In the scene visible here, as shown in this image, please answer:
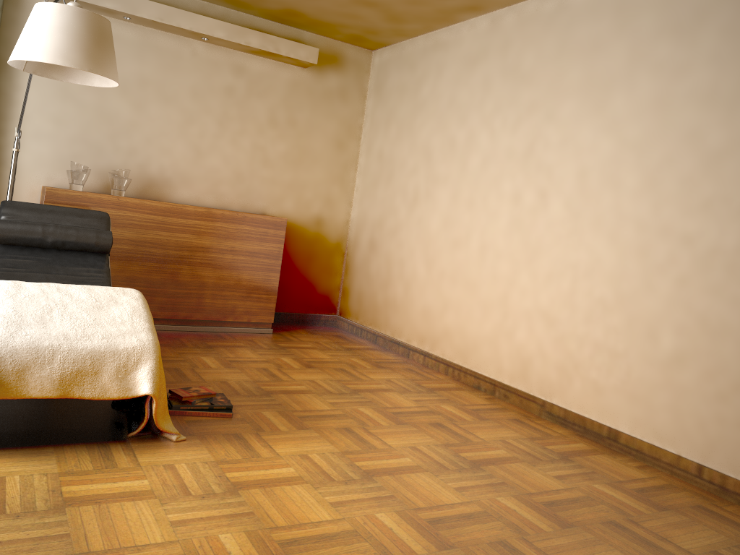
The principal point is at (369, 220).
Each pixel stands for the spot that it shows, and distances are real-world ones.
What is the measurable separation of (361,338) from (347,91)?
84.1 inches

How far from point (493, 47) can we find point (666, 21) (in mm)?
1297

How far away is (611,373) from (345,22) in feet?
10.6

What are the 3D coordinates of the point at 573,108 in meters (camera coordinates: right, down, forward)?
(1.15, -0.63, 3.61)

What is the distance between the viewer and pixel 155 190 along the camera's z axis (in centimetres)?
483

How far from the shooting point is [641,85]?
3.24 meters

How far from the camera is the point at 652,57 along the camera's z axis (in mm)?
3203

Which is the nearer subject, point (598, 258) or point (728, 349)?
point (728, 349)

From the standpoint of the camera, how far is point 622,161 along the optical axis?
3.28 metres

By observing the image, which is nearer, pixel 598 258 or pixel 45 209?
pixel 598 258

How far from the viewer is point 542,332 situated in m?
3.61

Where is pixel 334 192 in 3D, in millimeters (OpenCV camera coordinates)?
(-307, -241, 5595)

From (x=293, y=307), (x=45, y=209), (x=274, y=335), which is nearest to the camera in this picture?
(x=45, y=209)

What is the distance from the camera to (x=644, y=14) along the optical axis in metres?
3.27

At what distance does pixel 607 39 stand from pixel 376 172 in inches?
93.6

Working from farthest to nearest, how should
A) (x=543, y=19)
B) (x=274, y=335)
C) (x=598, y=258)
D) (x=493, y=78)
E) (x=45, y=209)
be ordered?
(x=274, y=335), (x=493, y=78), (x=543, y=19), (x=45, y=209), (x=598, y=258)

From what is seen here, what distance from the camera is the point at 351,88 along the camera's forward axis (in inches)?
221

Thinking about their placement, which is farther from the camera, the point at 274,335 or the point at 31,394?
the point at 274,335

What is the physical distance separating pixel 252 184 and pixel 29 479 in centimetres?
340

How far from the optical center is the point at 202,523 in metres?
1.86

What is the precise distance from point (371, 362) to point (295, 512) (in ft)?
7.74

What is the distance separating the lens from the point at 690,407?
2.82 m

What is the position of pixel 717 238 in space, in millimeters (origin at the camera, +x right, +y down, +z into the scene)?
(1527, 79, 2807)
